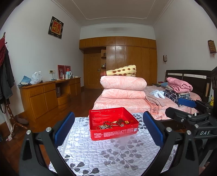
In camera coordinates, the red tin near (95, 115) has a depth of 560 mm.
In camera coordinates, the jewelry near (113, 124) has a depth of 492 mm.
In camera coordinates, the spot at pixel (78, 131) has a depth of 404 mm.
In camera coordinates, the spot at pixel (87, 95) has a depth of 3004 mm.
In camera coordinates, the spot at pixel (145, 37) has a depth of 3135 mm.
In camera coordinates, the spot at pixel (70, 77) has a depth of 2446 mm.
